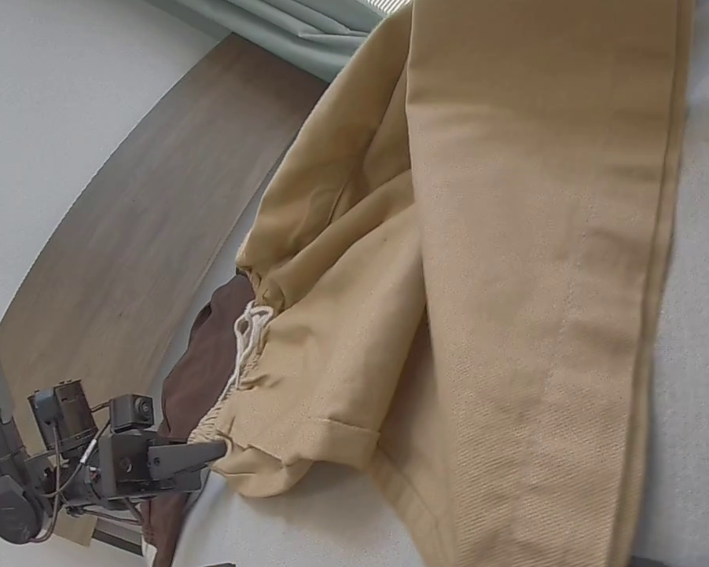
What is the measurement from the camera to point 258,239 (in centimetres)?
33.2

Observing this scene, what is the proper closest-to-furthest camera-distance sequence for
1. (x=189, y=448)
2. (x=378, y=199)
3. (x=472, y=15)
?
(x=472, y=15), (x=378, y=199), (x=189, y=448)

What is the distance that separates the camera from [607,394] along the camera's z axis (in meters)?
0.074

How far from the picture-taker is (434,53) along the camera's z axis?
0.148 meters

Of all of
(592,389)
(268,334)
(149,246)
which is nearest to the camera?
(592,389)

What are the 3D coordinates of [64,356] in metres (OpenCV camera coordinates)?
(-0.673, 0.139, 0.840)

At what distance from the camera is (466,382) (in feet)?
0.299

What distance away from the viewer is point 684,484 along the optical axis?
51 millimetres

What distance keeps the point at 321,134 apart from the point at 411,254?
0.121m

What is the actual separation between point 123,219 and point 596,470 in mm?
1145

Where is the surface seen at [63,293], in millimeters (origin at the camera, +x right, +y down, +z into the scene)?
(-692, -3, 883)

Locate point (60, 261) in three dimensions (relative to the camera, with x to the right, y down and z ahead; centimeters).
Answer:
(-71.0, -7.9, 90.3)

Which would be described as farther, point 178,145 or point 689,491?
point 178,145

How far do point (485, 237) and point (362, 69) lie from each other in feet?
0.439

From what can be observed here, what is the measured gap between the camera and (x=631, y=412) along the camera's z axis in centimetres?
6.9

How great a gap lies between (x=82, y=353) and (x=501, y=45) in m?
1.020

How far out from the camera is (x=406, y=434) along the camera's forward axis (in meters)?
0.135

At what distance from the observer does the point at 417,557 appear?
0.099 metres

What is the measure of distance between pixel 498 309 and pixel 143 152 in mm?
1205

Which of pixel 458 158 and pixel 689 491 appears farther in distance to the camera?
pixel 458 158

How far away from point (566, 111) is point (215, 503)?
370 millimetres

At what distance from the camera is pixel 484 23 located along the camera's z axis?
0.131m

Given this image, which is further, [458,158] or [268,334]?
[268,334]
